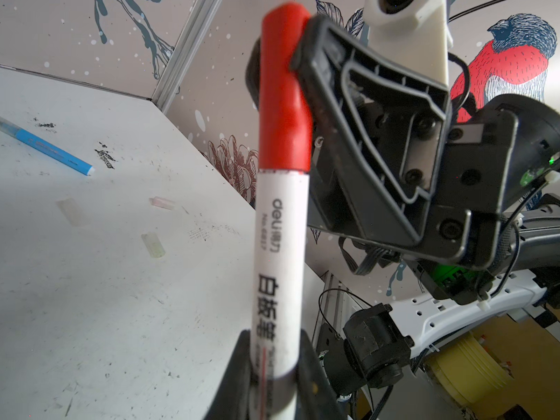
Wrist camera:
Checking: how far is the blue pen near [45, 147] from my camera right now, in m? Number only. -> 0.327
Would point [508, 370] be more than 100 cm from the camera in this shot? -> no
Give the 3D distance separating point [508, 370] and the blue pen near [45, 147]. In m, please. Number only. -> 1.035
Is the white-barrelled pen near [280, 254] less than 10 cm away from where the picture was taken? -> yes
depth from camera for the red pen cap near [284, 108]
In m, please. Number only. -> 0.061
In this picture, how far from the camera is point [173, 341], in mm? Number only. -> 283
